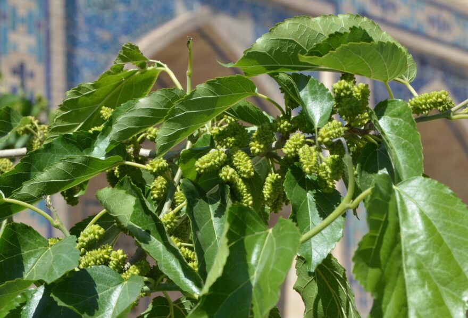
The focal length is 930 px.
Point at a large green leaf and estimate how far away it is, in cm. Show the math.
Pixel: (306, 38)
Endpoints: (226, 65), (397, 41)
Apparent size = sqrt((397 - 226)**2 + (65 - 41)**2) = 173 px
Real size ~ 8.3 cm
Depth = focal length * real size / apparent size = 930 * 8.3 / 173 = 44.6 cm
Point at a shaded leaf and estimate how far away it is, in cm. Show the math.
Pixel: (148, 233)
Endpoints: (111, 188), (198, 292)
Apparent size = sqrt((198 - 111)**2 + (292 - 188)**2) = 136 px
Real size ~ 6.2 cm
Depth = focal length * real size / apparent size = 930 * 6.2 / 136 = 42.4 cm
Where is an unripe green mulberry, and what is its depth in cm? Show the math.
Pixel: (431, 102)
Endpoints: (409, 105), (452, 100)
Apparent size = sqrt((452 - 409)**2 + (105 - 100)**2) = 43 px
Real size ~ 2.1 cm
Depth = focal length * real size / apparent size = 930 * 2.1 / 43 = 45.4 cm
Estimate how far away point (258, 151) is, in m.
0.451
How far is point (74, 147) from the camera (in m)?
0.488
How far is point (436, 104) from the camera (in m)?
0.454
